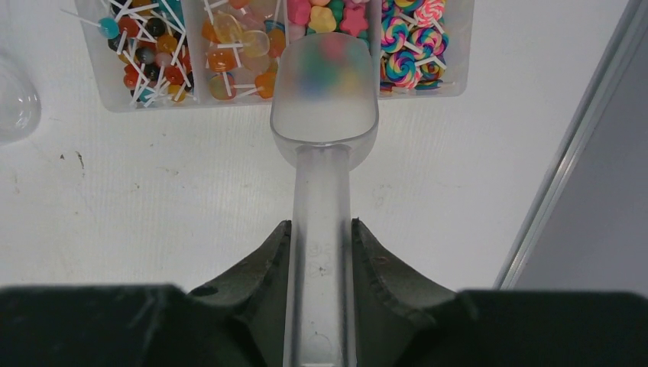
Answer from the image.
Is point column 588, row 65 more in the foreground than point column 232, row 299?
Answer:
no
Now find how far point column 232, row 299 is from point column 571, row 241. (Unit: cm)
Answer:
The direct distance between point column 571, row 241 and point column 232, row 299 works out to 42.7 centimetres.
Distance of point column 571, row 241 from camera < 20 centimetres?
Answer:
no
